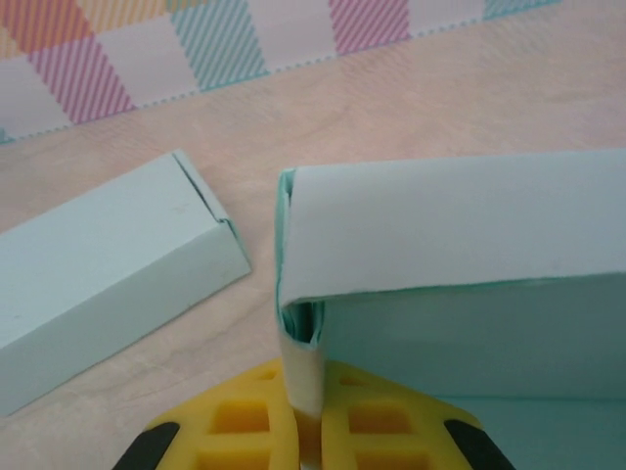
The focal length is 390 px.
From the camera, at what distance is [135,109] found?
1.593ft

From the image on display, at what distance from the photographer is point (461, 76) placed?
0.340 meters

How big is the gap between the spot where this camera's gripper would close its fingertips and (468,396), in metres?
0.089

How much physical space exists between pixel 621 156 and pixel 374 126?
0.255 m

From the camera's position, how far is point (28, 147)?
443 mm

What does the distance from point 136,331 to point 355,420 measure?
176 mm

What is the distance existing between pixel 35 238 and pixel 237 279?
0.126 metres

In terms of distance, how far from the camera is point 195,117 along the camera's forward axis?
0.402 m

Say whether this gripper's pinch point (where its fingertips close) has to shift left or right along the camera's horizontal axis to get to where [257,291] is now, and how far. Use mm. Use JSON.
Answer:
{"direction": "left", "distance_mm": 29}

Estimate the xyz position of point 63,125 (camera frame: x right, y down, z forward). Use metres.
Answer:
(-0.316, -0.143, 0.492)

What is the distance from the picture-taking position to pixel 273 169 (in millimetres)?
301

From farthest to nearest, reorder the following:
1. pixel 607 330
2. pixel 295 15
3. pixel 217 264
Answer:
pixel 295 15 > pixel 217 264 > pixel 607 330

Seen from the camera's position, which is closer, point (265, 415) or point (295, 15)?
point (265, 415)

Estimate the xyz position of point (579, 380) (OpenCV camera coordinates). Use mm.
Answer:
(100, 53, 140)

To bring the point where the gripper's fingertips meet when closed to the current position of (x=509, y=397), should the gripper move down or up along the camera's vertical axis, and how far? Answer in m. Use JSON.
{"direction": "down", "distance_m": 0.028}

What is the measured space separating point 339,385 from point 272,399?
0.55 inches

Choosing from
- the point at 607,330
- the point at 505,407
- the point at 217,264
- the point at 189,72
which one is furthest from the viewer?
the point at 189,72

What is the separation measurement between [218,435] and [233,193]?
244 millimetres

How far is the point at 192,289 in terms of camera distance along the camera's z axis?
0.214 meters

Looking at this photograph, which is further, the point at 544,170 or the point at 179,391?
the point at 179,391

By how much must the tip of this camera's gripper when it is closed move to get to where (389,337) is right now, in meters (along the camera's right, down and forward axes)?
(0.026, -0.003, 0.031)

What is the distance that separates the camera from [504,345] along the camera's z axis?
12.9 centimetres

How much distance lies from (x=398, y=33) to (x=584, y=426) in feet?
1.434

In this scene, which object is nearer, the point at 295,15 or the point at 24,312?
the point at 24,312

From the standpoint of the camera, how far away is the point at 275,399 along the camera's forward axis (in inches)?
2.80

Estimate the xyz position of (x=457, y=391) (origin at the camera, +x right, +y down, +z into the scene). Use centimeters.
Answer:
(5.8, 6.0, 14.7)

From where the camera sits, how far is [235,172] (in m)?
0.311
